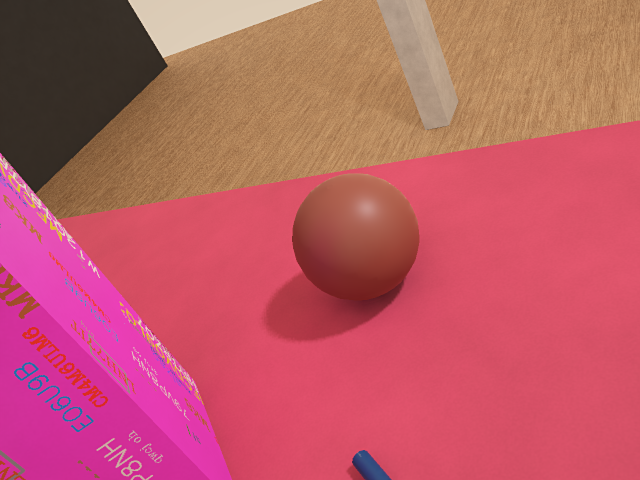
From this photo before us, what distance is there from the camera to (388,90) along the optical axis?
9.171 feet

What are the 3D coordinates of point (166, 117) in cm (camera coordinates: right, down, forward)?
(-107.7, -86.0, 409.7)

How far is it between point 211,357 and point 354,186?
0.09 meters

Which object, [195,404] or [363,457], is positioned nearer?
[363,457]

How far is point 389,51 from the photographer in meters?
3.20

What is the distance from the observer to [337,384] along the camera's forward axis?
179mm

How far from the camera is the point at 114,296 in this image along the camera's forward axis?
0.574 feet

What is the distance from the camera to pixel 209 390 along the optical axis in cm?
20.3

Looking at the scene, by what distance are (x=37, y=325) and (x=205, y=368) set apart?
0.10m

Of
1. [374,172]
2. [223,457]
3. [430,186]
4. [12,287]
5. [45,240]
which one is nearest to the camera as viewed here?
[12,287]

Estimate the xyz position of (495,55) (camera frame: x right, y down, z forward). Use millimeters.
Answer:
(778, -818, 2588)

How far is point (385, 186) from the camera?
18.7 cm

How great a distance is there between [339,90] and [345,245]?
9.847 feet

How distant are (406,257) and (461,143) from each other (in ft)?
6.70

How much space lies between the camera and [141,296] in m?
0.27

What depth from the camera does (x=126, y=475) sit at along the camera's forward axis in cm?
13.5

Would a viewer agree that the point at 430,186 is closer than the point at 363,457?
No

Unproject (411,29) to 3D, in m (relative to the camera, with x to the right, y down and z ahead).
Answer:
(0.324, -0.744, 2.065)

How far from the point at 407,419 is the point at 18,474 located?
0.310 feet

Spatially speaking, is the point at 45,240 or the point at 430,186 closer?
the point at 45,240

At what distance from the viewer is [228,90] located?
3957 mm

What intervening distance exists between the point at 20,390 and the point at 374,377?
0.10m

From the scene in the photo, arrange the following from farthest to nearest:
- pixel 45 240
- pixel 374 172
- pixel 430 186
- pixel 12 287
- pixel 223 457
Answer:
1. pixel 374 172
2. pixel 430 186
3. pixel 223 457
4. pixel 45 240
5. pixel 12 287
